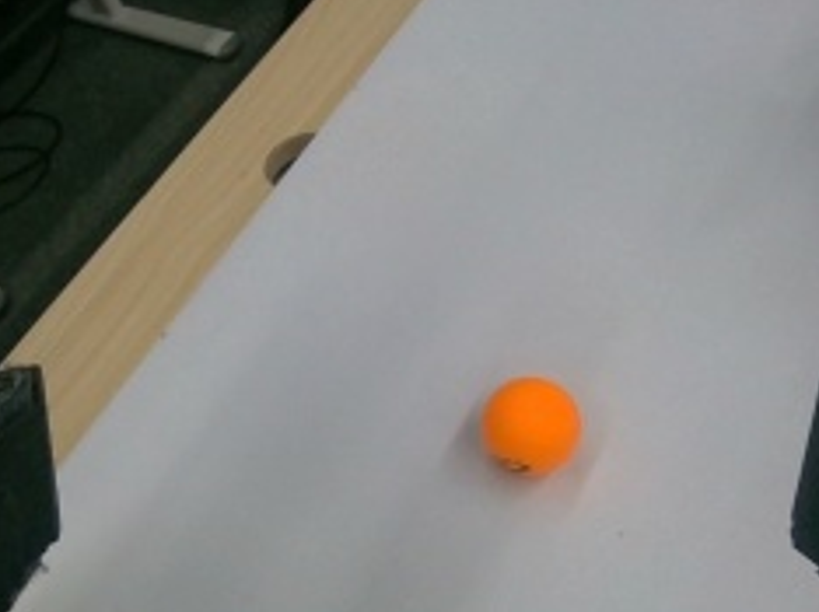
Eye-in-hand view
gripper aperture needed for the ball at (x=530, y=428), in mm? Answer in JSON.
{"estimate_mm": 41}
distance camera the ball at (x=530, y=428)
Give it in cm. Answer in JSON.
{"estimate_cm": 30.1}
